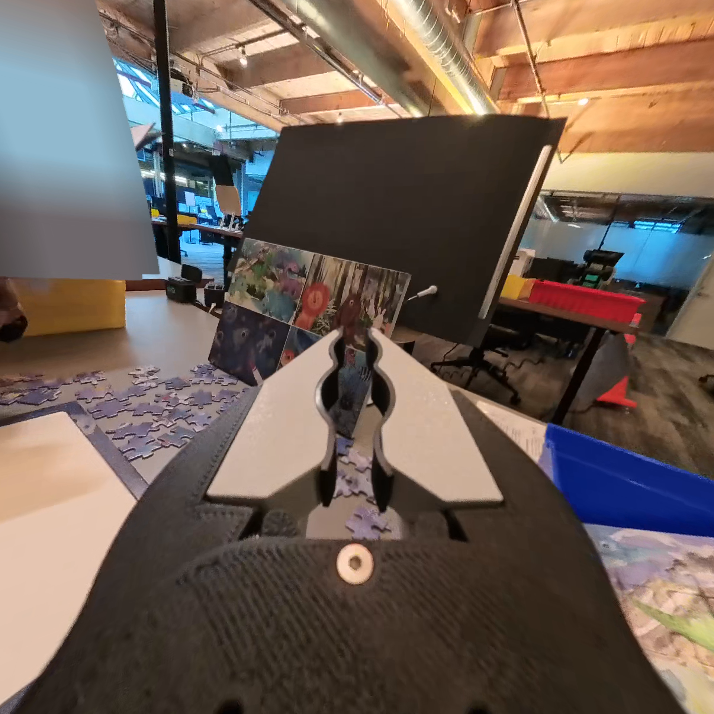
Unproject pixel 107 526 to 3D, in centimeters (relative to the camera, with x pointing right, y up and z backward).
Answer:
(-19.8, -13.4, -23.7)

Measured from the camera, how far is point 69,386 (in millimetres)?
397

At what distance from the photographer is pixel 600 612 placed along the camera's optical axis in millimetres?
48

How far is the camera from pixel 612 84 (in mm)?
3725

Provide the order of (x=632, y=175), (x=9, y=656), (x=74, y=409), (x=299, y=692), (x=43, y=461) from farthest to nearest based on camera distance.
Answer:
(x=632, y=175), (x=74, y=409), (x=43, y=461), (x=9, y=656), (x=299, y=692)

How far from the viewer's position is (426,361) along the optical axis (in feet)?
8.789

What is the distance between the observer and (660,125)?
4364 mm

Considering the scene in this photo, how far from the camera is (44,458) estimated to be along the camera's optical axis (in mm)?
286

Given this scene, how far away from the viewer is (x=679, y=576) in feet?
0.712

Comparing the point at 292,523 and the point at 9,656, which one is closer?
the point at 292,523

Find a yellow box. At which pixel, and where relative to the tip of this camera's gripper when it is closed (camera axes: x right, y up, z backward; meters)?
(69, 309), offset (-0.496, 0.067, -0.365)

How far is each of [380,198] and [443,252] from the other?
0.428 ft

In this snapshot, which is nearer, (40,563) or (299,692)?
(299,692)

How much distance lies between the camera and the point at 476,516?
61 millimetres

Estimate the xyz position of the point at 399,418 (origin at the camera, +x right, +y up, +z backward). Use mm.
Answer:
(12, -17, -84)

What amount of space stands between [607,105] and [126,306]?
6.876 meters

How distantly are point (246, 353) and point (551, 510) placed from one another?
0.470 m

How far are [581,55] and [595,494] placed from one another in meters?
5.851
